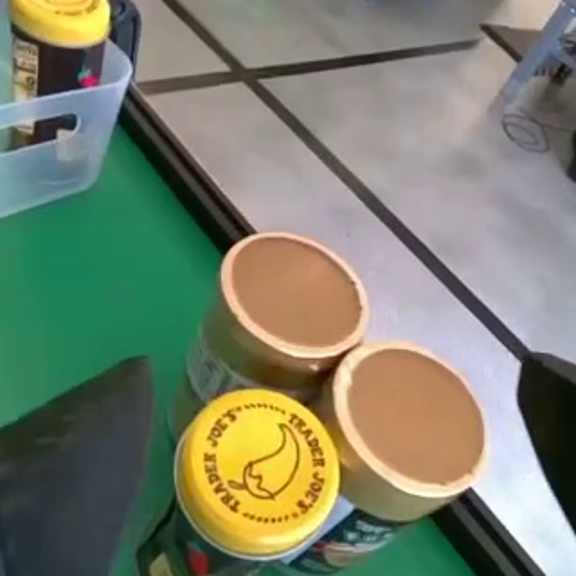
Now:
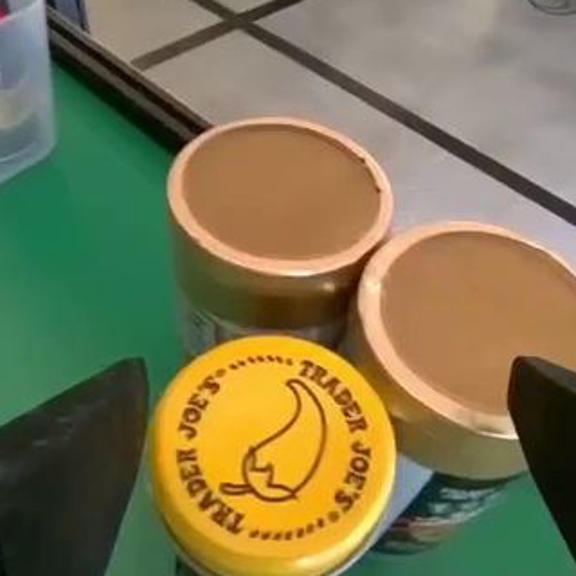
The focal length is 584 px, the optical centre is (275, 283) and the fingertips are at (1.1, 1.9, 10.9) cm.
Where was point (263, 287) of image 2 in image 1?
[273, 357]
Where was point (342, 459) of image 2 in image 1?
[306, 482]
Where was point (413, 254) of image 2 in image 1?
[375, 359]
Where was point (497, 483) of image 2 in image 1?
[394, 524]
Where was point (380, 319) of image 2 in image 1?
[346, 398]
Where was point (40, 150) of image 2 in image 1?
[83, 182]
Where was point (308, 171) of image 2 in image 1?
[316, 286]
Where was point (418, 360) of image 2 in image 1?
[365, 431]
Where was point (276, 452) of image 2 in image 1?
[266, 468]
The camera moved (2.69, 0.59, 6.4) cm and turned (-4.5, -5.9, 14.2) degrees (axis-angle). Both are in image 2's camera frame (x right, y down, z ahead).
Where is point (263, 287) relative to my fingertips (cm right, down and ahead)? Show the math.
Match in image 1: (273, 357)
Lens distortion: small
Corrected for the turn = (273, 357) rotated by (4.5, 5.9, -14.2) degrees = (345, 302)
Shift in x = 345 - 263 = 82 px
Pixels from centre = 345 - 275 = 70 px
Depth = (focal length × move right - pixels from centre × move ahead) / shift = (584 × 2.69 - 70 × 6.4) / 82 = (1570.96 - 448) / 82 = 1122.96 / 82 = 13.7 cm
Right of the camera = (x - centre x) × depth / focal length = (263 - 275) × 13.7 / 584 = -0.3 cm
Down from the camera = (y - centre y) × depth / focal length = (287 - 283) × 13.7 / 584 = 0.1 cm
From the fingertips = (right, down, depth) - fingertips = (-0.3, 0.1, 13.7) - (1.1, 1.9, 10.9) = (-1.4, -1.8, 2.8) cm
If I closed now, would that point be between the fingertips? no
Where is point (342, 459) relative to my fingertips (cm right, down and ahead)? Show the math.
Match in image 1: (306, 482)
Lens distortion: small
Corrected for the turn = (306, 482) rotated by (4.5, 5.9, -14.2) degrees = (407, 414)
Shift in x = 407 - 342 = 65 px
Pixels from centre = 407 - 275 = 132 px
Depth = (focal length × move right - pixels from centre × move ahead) / shift = (584 × 2.69 - 132 × 6.4) / 65 = (1570.96 - 844.8) / 65 = 726.16 / 65 = 11.2 cm
Right of the camera = (x - centre x) × depth / focal length = (342 - 275) × 11.2 / 584 = 1.3 cm
Down from the camera = (y - centre y) × depth / focal length = (459 - 283) × 11.2 / 584 = 3.4 cm
From the fingertips = (right, down, depth) - fingertips = (1.3, 3.4, 11.2) - (1.1, 1.9, 10.9) = (0.2, 1.5, 0.3) cm
If I closed now, would that point be between the fingertips? maybe
